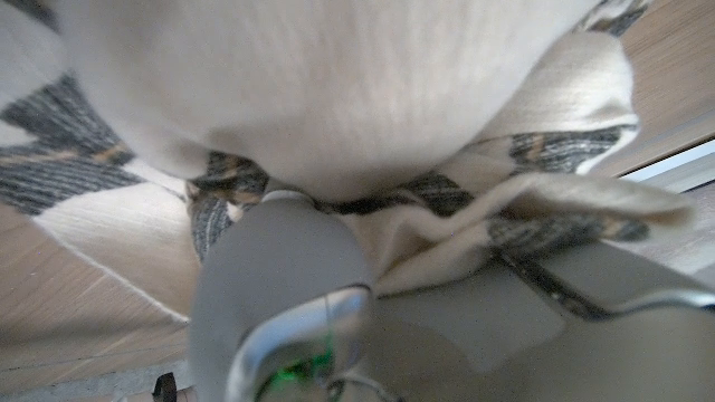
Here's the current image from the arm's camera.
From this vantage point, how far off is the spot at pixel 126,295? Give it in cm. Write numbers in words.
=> twenty-nine centimetres
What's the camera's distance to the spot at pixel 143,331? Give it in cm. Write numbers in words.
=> forty-two centimetres
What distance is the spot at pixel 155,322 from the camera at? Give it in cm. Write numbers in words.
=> forty centimetres
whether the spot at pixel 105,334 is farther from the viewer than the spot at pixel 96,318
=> yes
